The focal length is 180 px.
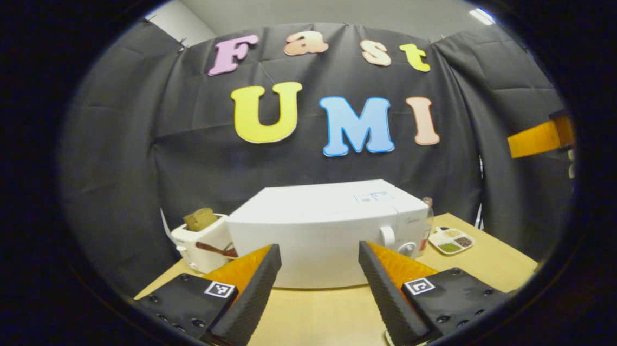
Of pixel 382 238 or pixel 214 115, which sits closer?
pixel 382 238

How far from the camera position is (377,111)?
2.467 feet

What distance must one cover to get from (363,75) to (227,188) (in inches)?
37.09

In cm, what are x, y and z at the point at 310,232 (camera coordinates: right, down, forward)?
(0.3, 13.1, 31.5)

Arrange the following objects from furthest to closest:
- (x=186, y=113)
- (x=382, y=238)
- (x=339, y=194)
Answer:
(x=186, y=113), (x=339, y=194), (x=382, y=238)

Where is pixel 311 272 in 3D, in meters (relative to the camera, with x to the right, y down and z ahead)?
(0.004, 0.258, 0.334)

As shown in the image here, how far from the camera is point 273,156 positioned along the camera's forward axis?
74.3 centimetres

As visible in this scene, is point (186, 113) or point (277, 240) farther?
point (186, 113)

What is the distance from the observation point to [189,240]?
38.2 cm

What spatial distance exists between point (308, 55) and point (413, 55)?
74.2 centimetres

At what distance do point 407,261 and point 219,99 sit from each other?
95.2 centimetres

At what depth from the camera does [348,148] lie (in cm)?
76.1

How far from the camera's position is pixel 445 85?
70.9 cm

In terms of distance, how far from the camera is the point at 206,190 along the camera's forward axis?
0.726m

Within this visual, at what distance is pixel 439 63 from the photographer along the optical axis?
697 millimetres

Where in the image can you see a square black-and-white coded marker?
[220,288]

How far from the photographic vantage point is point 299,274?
33.7 cm

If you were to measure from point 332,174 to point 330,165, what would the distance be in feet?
0.158
